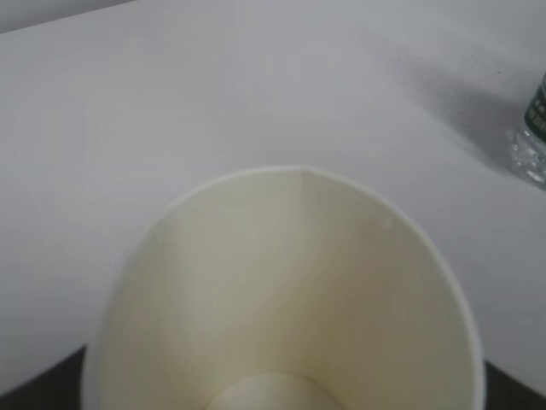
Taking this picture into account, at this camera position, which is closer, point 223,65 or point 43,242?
point 43,242

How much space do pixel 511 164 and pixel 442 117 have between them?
5.2cm

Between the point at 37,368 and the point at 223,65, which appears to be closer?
the point at 37,368

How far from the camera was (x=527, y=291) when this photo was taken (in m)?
0.196

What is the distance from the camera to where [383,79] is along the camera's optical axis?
0.308 metres

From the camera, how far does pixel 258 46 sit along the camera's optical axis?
0.331m

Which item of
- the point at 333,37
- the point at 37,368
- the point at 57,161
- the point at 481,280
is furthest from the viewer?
the point at 333,37

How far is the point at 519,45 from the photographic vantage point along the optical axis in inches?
13.74

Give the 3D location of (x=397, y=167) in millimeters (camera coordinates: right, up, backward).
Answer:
(73, 14, -247)

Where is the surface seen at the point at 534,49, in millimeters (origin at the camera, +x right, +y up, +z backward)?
(213, 115, -345)

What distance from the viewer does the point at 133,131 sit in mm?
257

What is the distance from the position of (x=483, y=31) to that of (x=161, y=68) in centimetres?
27.0

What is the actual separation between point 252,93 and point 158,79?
0.221 ft

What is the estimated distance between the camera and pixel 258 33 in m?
0.344

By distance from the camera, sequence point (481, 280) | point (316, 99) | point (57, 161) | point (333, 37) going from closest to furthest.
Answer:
point (481, 280) → point (57, 161) → point (316, 99) → point (333, 37)

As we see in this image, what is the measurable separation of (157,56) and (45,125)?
0.098 metres

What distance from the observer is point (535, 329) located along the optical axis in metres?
0.184

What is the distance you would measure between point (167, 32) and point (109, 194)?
0.563ft

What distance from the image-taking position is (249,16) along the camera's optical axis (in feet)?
1.186

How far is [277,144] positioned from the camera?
256mm

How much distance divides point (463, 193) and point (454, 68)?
0.129 meters

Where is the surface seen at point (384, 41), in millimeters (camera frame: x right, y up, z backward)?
(91, 122, -344)

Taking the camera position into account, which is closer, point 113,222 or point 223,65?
point 113,222
